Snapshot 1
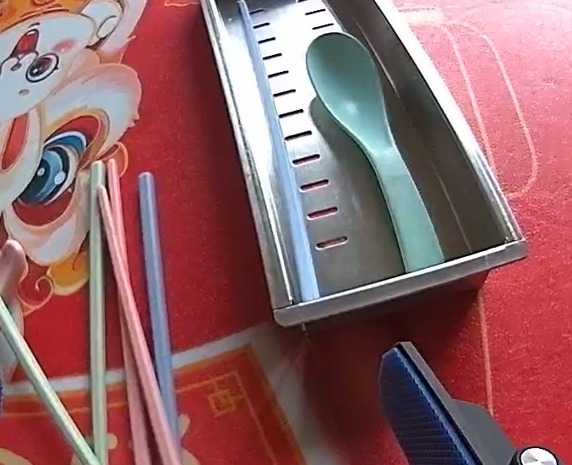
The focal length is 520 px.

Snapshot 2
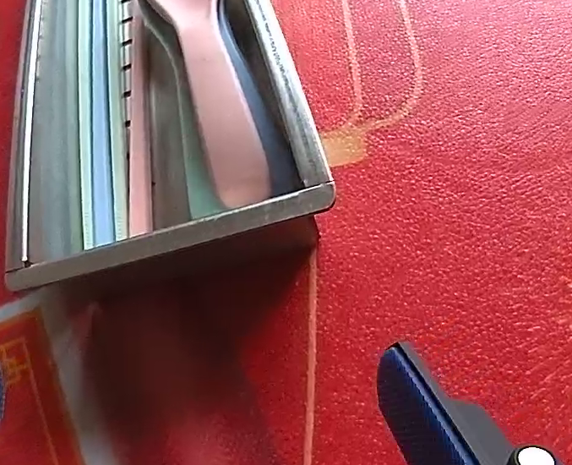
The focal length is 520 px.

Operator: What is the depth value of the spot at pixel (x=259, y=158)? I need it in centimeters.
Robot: Around 14.6 cm
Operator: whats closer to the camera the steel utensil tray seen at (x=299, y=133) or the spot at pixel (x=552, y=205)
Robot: The steel utensil tray seen at (x=299, y=133)
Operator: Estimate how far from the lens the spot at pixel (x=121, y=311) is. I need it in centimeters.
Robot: Around 16.9 cm
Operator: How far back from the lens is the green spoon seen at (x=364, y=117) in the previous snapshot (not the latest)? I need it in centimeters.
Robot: Around 24.8 cm
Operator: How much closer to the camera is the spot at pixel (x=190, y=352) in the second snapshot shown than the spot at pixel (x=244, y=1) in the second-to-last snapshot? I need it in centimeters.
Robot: 16.5 cm
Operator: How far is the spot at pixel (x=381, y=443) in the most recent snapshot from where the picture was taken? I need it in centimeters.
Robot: Around 14.1 cm
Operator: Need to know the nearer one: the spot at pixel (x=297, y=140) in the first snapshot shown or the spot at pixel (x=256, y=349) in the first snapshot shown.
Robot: The spot at pixel (x=256, y=349) in the first snapshot shown
